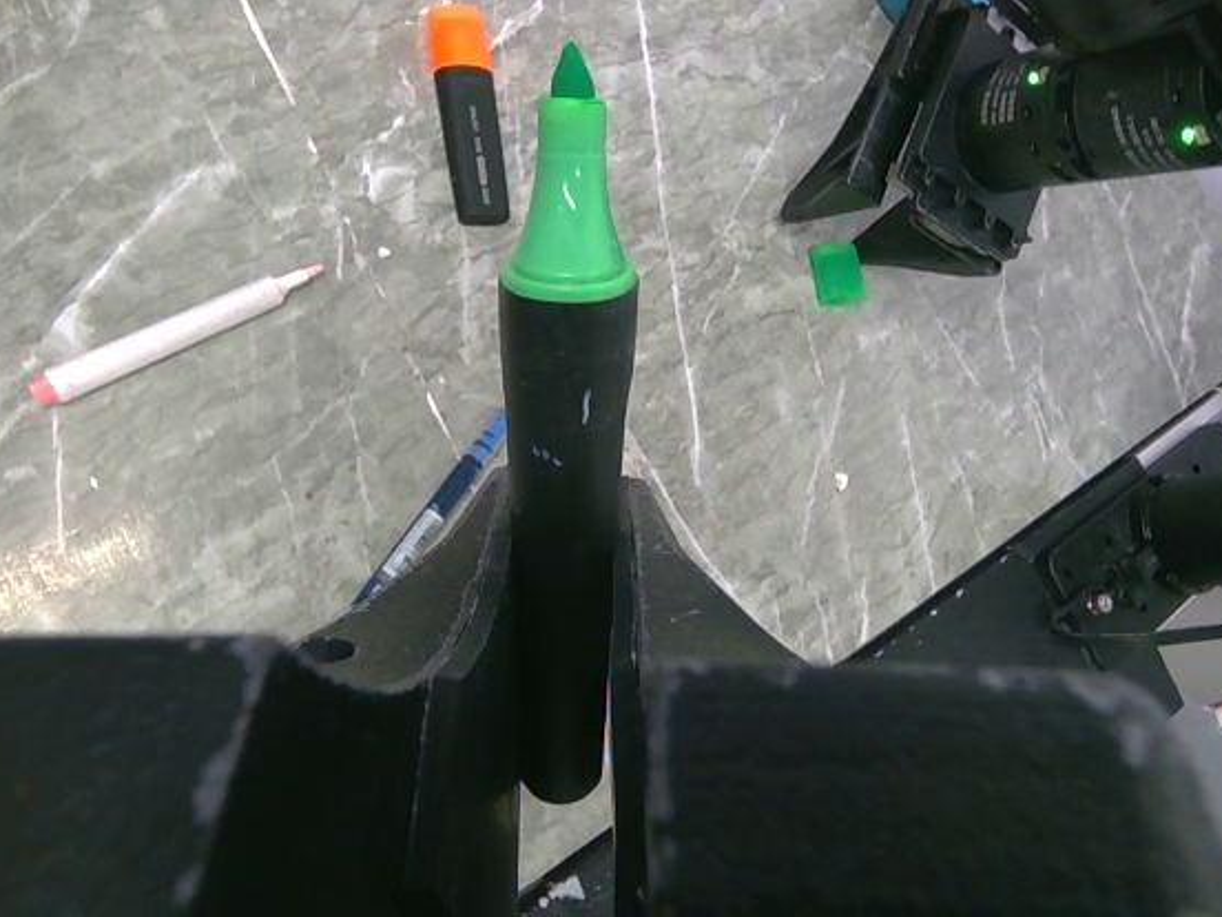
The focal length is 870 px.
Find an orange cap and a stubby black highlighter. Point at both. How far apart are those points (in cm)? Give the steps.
Orange cap: at (457, 25), depth: about 39.9 cm
Stubby black highlighter: at (463, 69), depth: about 39.5 cm
Offset in the image plane: about 2.3 cm
Depth offset = 39.9 - 39.5 = 0.4 cm
Total distance = sqrt(offset in the image plane^2 + depth offset^2) = sqrt(2.3^2 + 0.4^2) = 2.3 cm
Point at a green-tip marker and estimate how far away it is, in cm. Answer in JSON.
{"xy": [570, 275], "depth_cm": 9.8}
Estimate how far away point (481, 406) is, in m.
0.37
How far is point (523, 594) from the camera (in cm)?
11.1
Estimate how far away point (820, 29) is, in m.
0.52
